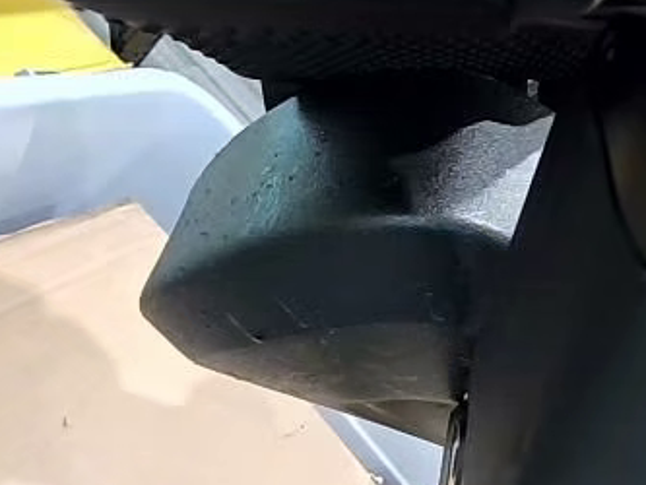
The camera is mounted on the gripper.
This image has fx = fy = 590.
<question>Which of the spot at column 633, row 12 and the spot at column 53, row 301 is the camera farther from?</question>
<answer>the spot at column 53, row 301</answer>
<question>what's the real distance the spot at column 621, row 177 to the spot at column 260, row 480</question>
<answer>0.363 m</answer>
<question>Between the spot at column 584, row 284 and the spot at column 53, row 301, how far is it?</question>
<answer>0.338 m</answer>
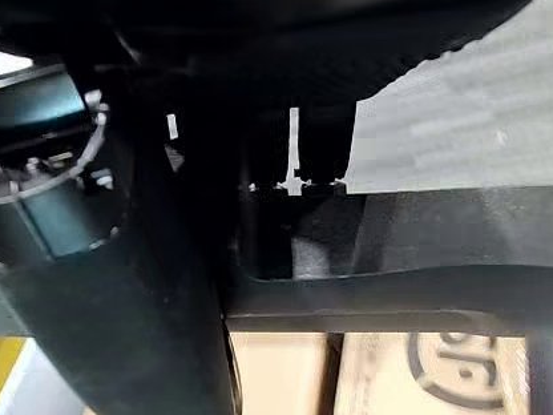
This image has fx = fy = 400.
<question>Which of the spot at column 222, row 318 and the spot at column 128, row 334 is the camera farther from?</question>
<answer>the spot at column 222, row 318</answer>
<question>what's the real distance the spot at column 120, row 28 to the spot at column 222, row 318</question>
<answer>0.061 m</answer>
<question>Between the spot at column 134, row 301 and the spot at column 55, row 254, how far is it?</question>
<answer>0.016 m</answer>
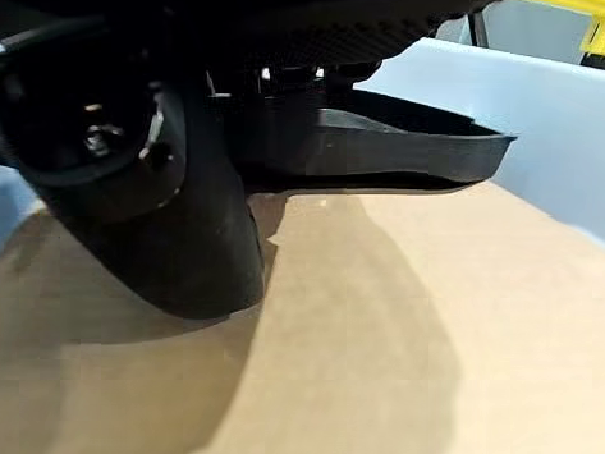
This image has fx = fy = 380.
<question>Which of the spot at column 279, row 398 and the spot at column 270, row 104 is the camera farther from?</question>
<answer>the spot at column 270, row 104</answer>
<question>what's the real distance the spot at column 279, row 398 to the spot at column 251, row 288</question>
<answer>0.020 m</answer>
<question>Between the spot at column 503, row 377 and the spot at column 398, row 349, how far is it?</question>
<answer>0.021 m</answer>
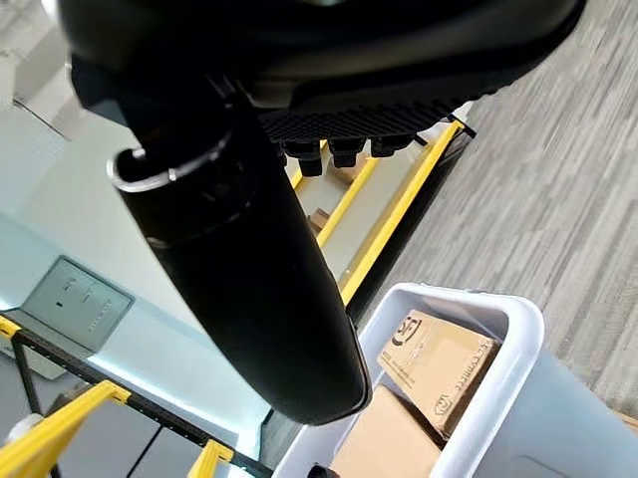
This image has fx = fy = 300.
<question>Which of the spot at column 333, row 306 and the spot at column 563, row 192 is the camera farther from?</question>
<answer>the spot at column 563, row 192</answer>
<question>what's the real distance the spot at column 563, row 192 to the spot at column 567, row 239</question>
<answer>0.236 m</answer>
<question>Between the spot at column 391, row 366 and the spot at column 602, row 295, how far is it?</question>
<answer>0.603 m</answer>
